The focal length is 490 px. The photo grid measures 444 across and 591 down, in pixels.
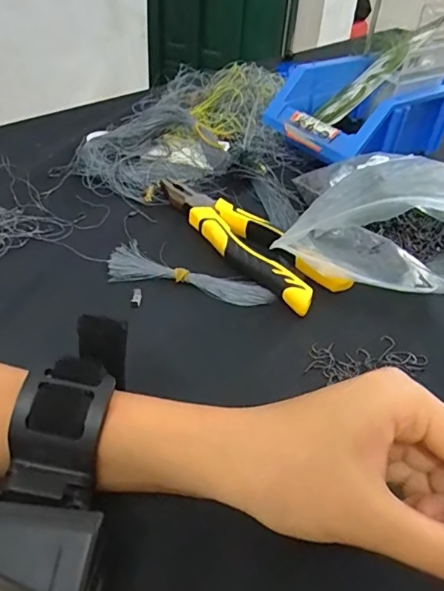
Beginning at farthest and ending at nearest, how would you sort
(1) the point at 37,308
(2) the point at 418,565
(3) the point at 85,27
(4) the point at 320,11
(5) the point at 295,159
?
(4) the point at 320,11 → (3) the point at 85,27 → (5) the point at 295,159 → (1) the point at 37,308 → (2) the point at 418,565

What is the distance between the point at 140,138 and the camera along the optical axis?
495mm

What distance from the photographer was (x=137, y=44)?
1.482 metres

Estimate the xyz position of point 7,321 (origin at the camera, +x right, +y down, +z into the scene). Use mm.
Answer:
(-134, 16, 307)

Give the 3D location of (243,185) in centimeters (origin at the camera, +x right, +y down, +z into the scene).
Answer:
(2.0, -10.4, 46.1)

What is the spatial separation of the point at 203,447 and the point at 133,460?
30 mm

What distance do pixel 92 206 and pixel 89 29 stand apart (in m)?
1.232

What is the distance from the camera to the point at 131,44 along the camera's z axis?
4.841ft

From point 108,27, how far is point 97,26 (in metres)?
0.034

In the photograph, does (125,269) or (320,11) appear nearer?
(125,269)

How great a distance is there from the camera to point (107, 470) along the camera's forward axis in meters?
0.202

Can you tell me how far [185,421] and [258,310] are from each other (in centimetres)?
15.6

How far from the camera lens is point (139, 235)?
1.283 ft

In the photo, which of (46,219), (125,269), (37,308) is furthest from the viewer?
(46,219)

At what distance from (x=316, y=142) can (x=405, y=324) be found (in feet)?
0.750

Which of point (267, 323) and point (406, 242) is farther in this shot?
point (406, 242)

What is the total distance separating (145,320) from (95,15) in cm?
136.9

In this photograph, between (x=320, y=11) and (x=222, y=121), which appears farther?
(x=320, y=11)

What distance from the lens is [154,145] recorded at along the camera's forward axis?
51.7 cm

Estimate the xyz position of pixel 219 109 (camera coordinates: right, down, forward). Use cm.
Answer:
(-0.3, -21.0, 54.7)

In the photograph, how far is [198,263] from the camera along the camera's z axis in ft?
1.227

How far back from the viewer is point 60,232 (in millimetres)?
394

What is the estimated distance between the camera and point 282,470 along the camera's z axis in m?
0.181
